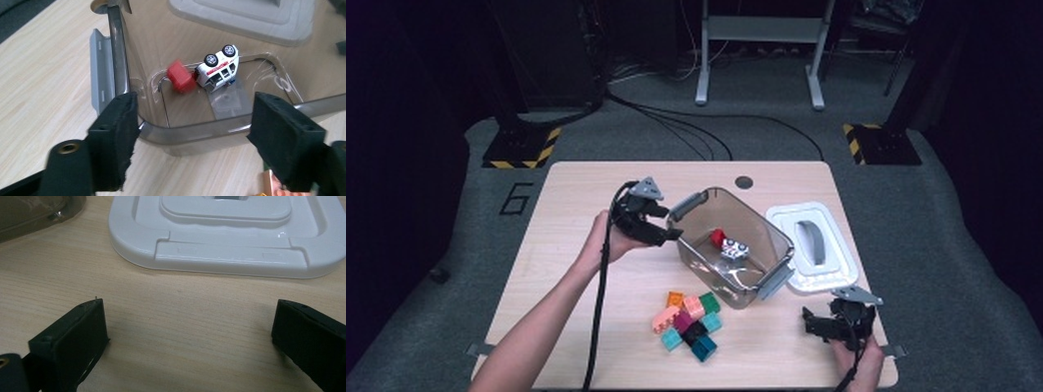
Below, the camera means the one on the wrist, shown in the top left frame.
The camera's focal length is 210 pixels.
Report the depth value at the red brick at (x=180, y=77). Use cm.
Looks like 27.5 cm.
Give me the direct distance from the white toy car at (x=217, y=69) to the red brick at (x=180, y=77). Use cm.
I get 4.8 cm.
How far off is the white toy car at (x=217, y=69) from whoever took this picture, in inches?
Estimated at 10.2 in.
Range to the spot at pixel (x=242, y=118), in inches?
Its depth is about 5.3 in.
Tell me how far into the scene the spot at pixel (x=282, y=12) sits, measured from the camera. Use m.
Depth: 0.347 m.
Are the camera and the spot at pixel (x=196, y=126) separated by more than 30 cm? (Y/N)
N
